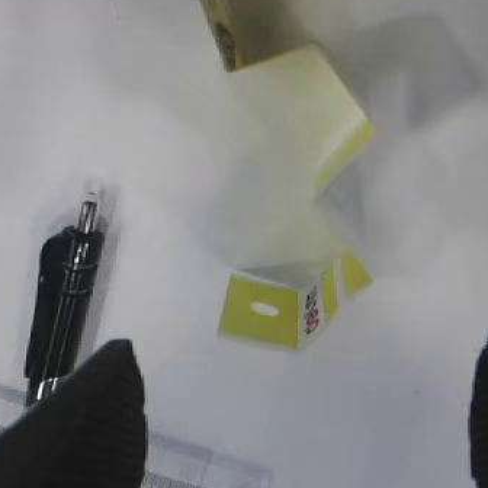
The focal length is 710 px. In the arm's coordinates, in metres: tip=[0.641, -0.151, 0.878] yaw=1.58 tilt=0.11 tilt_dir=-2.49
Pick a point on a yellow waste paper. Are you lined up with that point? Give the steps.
Yellow waste paper: at (285, 177)
Where the gripper would land: (316, 198)
Offset right in the image ≈ -0.009 m
Offset up in the image ≈ 0.006 m
Image right, in the arm's axes = (cos(yaw), sin(yaw)) = (cos(1.58), sin(1.58)) = (-0.009, 1.000)
Image up, in the arm's axes = (-sin(yaw), cos(yaw)) = (-1.000, -0.009)
Move = offset right · image right + offset up · image up = -0.009 · (-0.009, 1.000) + 0.006 · (-1.000, -0.009) = (-0.006, -0.009) m
Target = tip + move = (0.641, -0.151) + (-0.006, -0.009) = (0.635, -0.160) m
Length of the move = √((-0.006)² + (-0.009)²) = 0.011 m
Lined up (within 0.02 m)? 0.011 < 0.02, so yes
